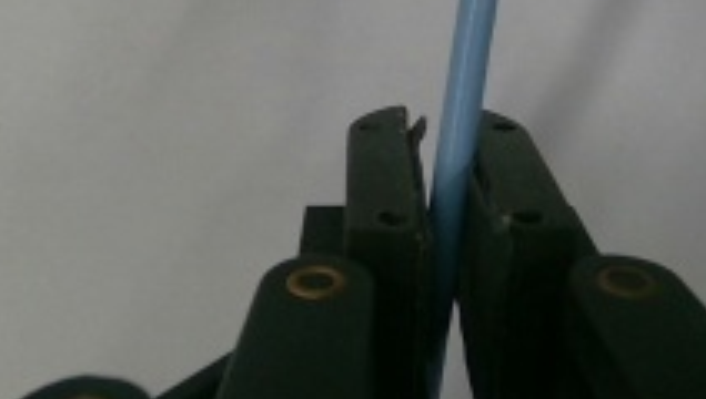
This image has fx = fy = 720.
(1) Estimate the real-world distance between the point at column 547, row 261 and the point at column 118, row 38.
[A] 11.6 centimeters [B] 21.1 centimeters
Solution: [A] 11.6 centimeters
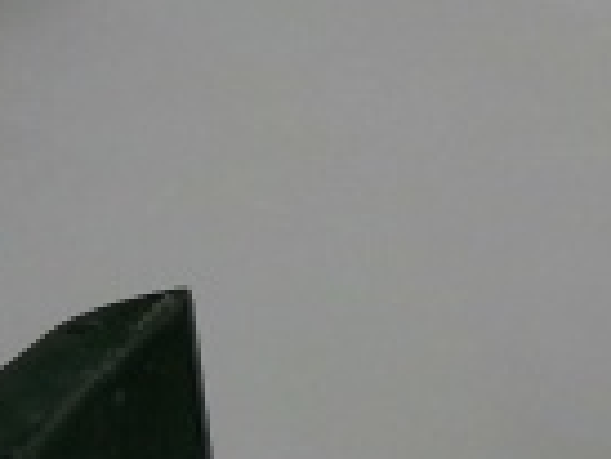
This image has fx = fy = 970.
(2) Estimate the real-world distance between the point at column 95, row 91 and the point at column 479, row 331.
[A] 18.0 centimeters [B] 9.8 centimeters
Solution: [A] 18.0 centimeters
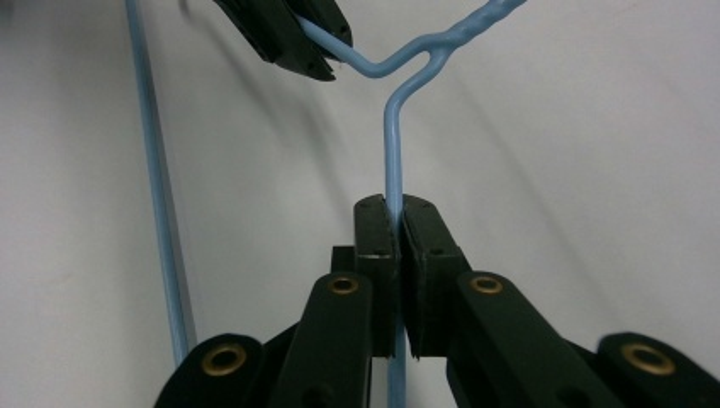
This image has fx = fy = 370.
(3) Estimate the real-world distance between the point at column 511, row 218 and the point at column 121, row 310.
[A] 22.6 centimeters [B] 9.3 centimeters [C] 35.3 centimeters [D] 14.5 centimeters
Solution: [D] 14.5 centimeters
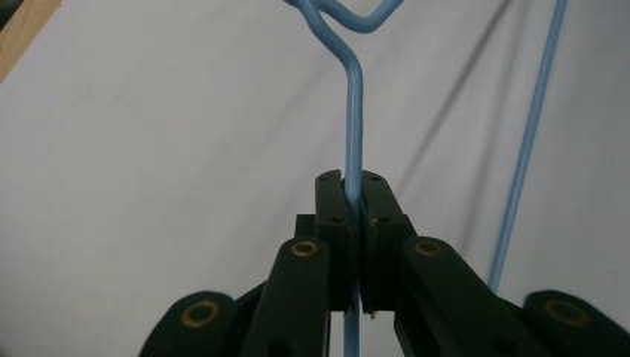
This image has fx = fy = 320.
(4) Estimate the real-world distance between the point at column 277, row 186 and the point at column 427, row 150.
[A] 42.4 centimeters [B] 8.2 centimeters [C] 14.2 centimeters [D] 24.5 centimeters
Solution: [B] 8.2 centimeters
